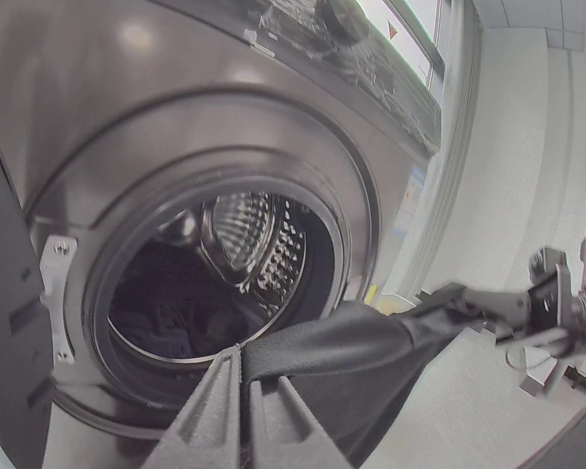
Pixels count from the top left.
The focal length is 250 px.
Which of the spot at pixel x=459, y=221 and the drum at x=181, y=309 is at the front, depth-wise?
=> The drum at x=181, y=309
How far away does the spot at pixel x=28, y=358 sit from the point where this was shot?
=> ~3.8 in
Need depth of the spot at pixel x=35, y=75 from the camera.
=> ~3.4 in
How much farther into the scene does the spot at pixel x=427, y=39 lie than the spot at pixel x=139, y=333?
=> ~47.3 in
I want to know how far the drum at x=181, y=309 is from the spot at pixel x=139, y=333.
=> ~3.6 in
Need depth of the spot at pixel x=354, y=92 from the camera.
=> ~9.8 in
